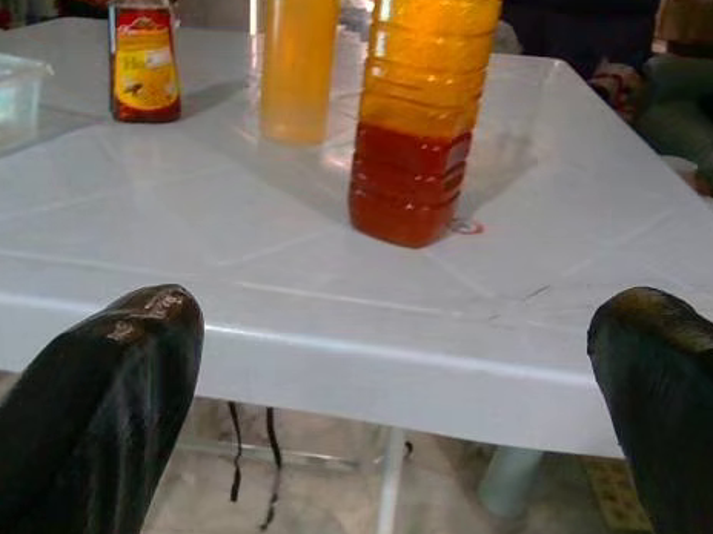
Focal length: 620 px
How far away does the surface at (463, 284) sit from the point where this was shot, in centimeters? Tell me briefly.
The camera is separated from the surface at (463, 284) by 31.2 centimeters.
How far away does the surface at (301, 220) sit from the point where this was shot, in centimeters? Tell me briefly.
The camera is separated from the surface at (301, 220) by 36.4 centimeters.
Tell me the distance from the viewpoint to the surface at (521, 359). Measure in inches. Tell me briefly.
From where the picture was taken, the surface at (521, 359) is about 10.2 inches away.
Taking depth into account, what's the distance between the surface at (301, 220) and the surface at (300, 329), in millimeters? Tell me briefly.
From the surface at (301, 220) to the surface at (300, 329) it is 114 millimeters.
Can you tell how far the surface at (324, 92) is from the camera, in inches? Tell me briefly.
Relative to the camera, the surface at (324, 92) sits at a depth of 18.8 inches.
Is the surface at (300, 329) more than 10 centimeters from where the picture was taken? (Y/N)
Y.
